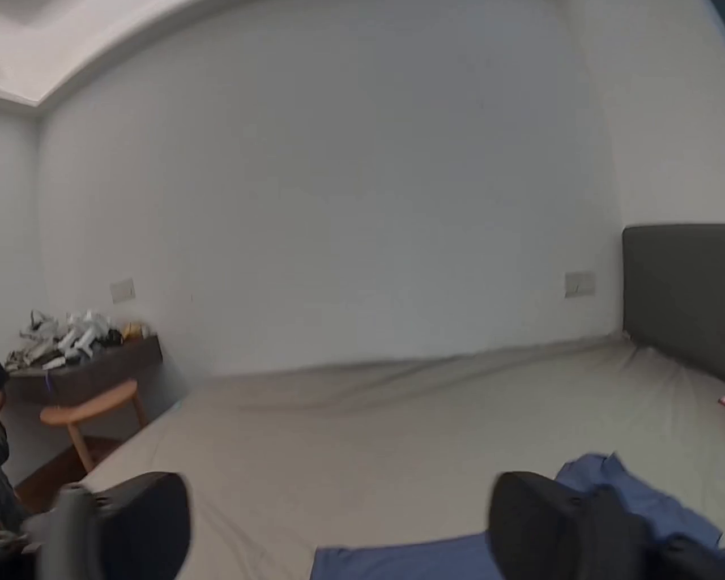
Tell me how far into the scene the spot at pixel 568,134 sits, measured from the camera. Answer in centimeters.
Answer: Roughly 118.1 centimeters.
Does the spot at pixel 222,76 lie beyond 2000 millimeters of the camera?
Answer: no
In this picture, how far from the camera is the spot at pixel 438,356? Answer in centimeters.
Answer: About 131.0 centimeters.
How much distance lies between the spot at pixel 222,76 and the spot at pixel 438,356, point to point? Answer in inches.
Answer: Best guess: 63.8 inches.
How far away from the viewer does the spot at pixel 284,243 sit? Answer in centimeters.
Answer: Maybe 129.6 centimeters.
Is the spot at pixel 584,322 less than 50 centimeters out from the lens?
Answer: no
